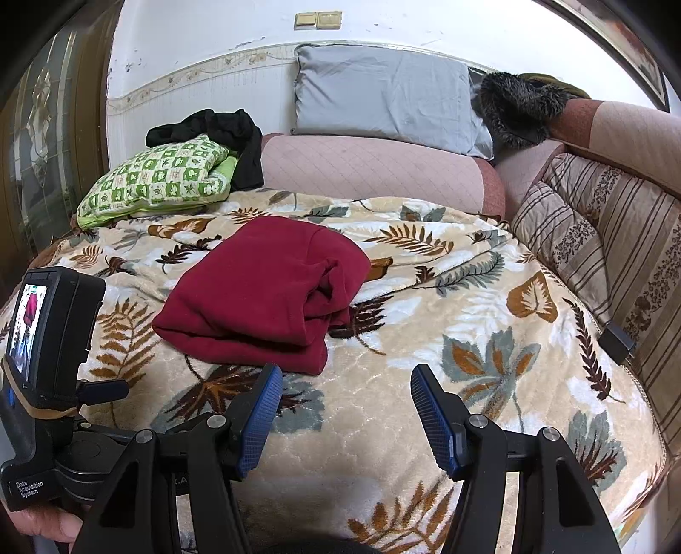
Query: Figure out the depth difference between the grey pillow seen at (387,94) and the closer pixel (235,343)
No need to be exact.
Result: 15 in.
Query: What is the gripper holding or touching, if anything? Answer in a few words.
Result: Nothing
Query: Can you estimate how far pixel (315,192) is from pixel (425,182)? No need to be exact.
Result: 11 in.
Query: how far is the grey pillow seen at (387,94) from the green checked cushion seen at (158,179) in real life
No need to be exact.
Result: 27 in.
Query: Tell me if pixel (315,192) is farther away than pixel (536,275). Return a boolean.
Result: True
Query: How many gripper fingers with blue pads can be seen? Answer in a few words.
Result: Two
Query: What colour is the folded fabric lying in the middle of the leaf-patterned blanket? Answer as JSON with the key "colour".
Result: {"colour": "dark red"}
